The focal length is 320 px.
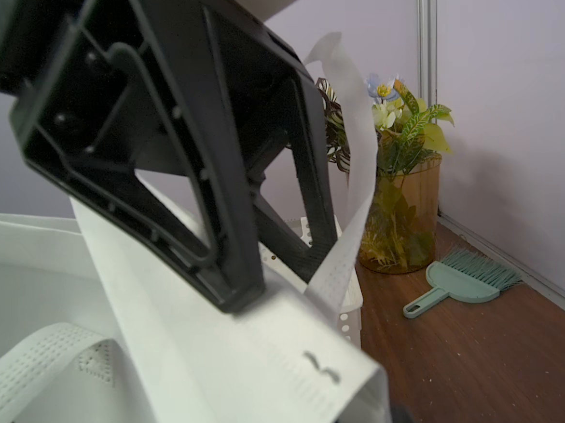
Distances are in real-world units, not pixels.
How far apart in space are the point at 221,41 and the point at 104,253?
76mm

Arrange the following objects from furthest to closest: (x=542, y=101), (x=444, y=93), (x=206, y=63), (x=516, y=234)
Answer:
1. (x=444, y=93)
2. (x=516, y=234)
3. (x=542, y=101)
4. (x=206, y=63)

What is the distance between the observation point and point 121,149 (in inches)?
4.43

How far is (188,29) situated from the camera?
0.302ft

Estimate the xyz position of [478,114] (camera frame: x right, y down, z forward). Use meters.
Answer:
(0.337, -0.155, 0.520)

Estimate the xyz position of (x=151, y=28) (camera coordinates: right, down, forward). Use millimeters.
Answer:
(-28, -38, 84)

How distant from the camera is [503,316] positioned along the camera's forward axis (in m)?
0.395

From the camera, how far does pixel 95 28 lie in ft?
0.305

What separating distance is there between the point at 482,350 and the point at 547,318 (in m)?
0.112

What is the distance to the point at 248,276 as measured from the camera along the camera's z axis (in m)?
0.086

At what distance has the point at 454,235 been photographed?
600 mm

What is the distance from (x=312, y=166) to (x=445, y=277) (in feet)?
1.467

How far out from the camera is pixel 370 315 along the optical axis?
1.531 ft

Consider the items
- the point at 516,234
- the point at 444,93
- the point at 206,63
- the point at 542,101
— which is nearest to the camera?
the point at 206,63

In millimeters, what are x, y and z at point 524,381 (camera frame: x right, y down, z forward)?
(262, 173, 299)

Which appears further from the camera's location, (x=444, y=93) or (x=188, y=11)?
(x=444, y=93)

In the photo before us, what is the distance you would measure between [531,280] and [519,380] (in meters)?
0.212

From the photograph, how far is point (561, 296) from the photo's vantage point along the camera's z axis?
402 millimetres

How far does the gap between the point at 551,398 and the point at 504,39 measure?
1.475ft

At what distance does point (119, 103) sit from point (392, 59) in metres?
0.651

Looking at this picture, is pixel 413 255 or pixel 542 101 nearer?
pixel 542 101

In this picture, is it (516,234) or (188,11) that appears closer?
(188,11)

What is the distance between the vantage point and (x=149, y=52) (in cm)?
9.0
